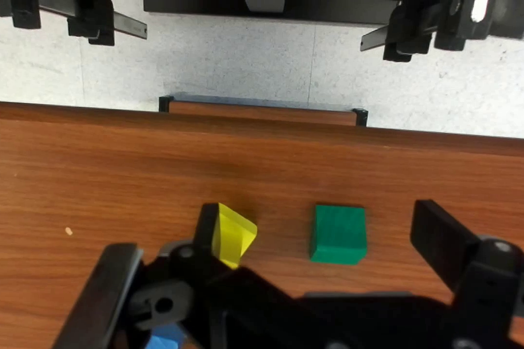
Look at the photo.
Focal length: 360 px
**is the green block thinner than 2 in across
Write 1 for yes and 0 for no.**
1

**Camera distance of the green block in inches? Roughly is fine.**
Roughly 8 in

